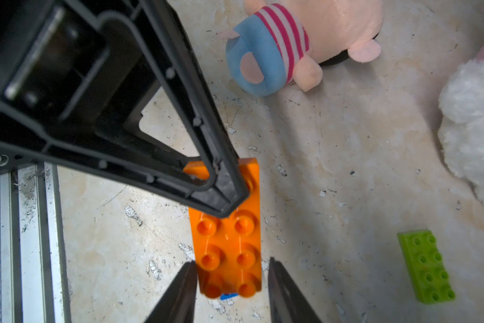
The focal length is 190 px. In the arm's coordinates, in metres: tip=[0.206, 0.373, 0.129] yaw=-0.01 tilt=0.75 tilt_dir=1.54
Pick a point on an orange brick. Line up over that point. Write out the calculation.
Orange brick: pixel (227, 243)
Going straight down, the gripper lands at: (226, 273)
Error right in the image: about 0.001 m
Error up in the image: about 0.015 m
Image right, in the arm's axes = (cos(yaw), sin(yaw)) = (cos(-0.01), sin(-0.01)) = (1.000, -0.010)
Image up, in the arm's axes = (-sin(yaw), cos(yaw)) = (0.010, 1.000)
Move = error right * image right + error up * image up = 0.001 * (1.000, -0.010) + 0.015 * (0.010, 1.000) = (0.001, 0.015) m
Goal = tip + move = (0.206, 0.373) + (0.001, 0.015) = (0.207, 0.388) m
Length of the move = sqrt(0.001^2 + 0.015^2) = 0.015 m
Lined up before the move (within 0.02 m)? 0.015 < 0.02, so yes
